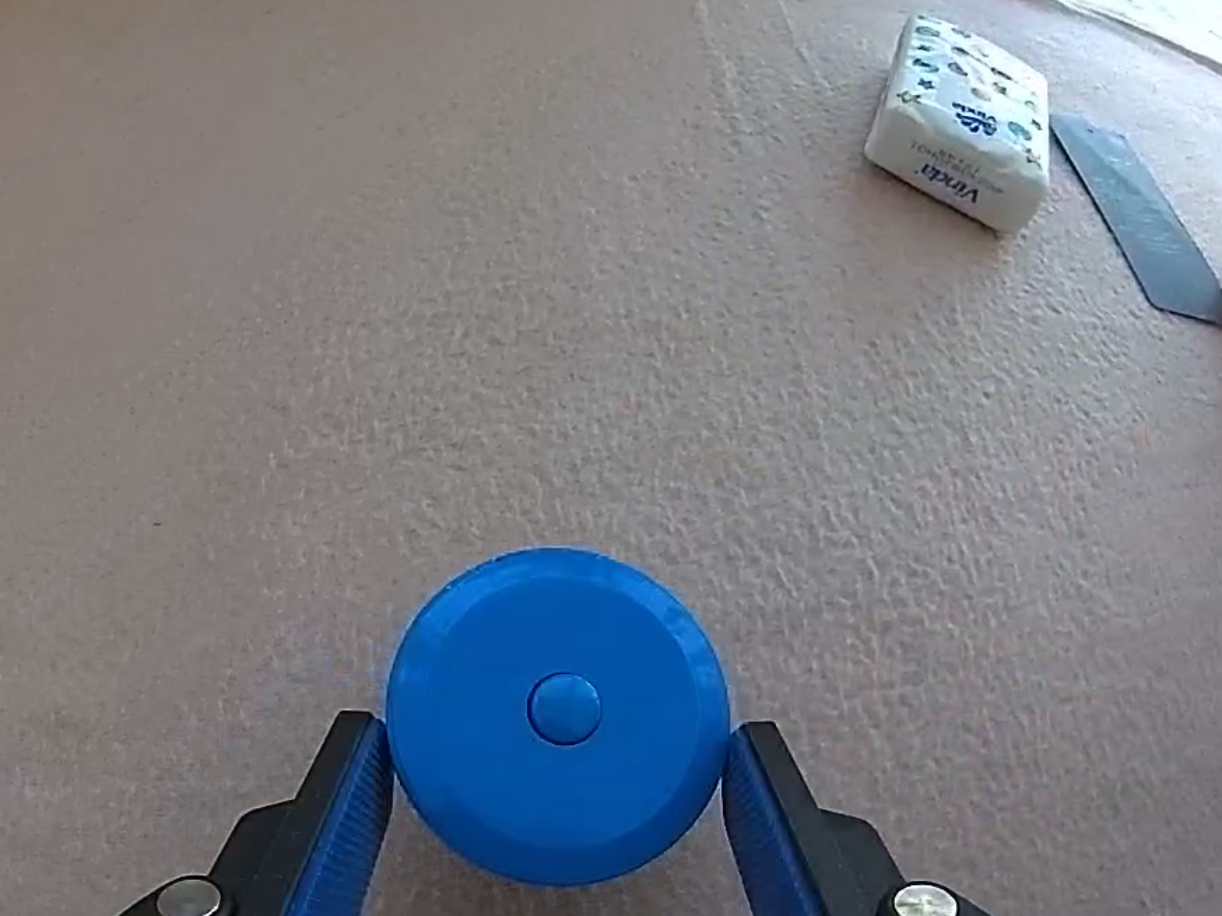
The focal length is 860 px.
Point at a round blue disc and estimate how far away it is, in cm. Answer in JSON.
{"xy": [555, 719], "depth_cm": 11.7}
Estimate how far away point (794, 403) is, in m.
0.192
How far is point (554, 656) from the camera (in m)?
0.121
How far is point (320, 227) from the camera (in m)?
0.200
